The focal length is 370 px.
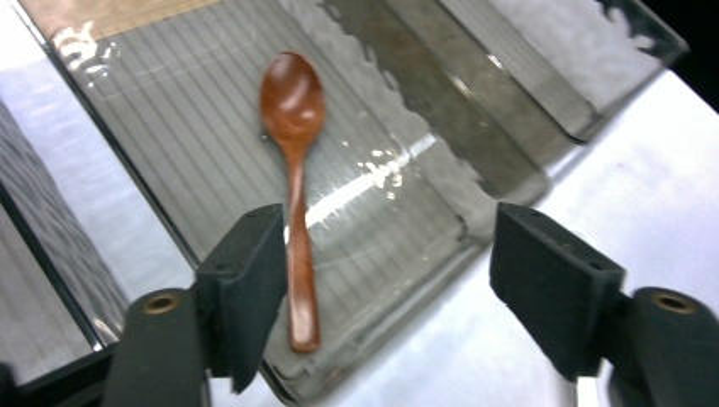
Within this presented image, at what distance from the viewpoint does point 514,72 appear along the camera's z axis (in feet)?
1.036

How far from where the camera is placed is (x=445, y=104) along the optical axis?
0.701 feet

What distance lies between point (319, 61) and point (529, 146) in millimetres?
155

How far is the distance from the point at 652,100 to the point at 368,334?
0.354 metres

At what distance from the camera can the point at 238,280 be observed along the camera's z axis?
0.067 meters

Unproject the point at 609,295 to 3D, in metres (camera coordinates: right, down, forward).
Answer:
(0.046, 0.017, 0.067)

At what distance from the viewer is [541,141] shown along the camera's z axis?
20.8 centimetres

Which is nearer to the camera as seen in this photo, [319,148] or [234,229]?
[234,229]

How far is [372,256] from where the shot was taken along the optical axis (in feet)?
0.729

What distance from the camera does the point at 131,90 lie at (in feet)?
0.734

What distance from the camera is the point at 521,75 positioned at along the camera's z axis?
0.317 meters

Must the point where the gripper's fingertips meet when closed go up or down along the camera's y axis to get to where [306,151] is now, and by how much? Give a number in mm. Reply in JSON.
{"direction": "up", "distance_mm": 39}

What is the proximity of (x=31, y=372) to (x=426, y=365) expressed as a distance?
19.0cm

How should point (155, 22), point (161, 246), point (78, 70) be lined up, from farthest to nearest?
point (155, 22) > point (78, 70) > point (161, 246)

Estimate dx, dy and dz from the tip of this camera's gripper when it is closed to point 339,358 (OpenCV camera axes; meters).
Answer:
(-0.020, 0.077, 0.084)

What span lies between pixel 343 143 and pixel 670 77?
359 mm

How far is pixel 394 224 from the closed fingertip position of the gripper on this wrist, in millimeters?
122

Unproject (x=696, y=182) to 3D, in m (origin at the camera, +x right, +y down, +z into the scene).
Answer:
(0.298, -0.018, 0.320)

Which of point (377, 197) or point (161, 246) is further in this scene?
point (377, 197)

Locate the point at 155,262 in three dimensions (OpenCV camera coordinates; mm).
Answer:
(-107, 31, 192)

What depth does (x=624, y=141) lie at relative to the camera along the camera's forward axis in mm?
317

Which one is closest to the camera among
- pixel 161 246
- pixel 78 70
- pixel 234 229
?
pixel 234 229

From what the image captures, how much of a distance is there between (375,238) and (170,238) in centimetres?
11.6

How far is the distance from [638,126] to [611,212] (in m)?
0.106

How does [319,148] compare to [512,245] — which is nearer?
[512,245]

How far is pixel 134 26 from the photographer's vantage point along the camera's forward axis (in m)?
0.241

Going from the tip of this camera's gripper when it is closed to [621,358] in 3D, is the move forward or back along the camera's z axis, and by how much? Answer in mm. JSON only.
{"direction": "back", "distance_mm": 51}
